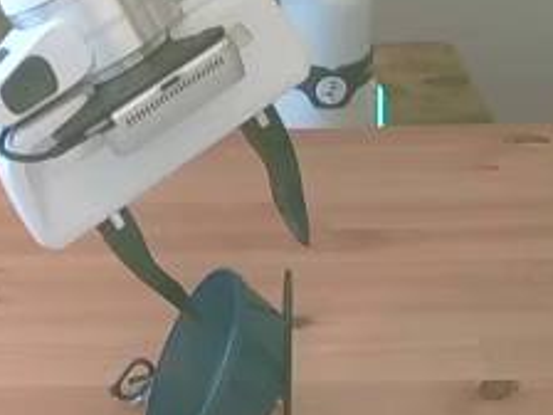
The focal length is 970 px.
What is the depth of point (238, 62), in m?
0.570
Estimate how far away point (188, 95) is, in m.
0.564
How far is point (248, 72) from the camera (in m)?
0.574
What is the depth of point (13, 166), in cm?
53.1
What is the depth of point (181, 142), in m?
0.569
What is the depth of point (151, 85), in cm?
55.7
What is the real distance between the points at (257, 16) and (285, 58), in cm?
3.1
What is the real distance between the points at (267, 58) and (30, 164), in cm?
15.4
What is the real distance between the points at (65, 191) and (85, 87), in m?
0.060
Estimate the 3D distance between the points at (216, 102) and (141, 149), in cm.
5.3
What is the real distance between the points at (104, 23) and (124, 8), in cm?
1.3
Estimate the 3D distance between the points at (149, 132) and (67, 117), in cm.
5.1
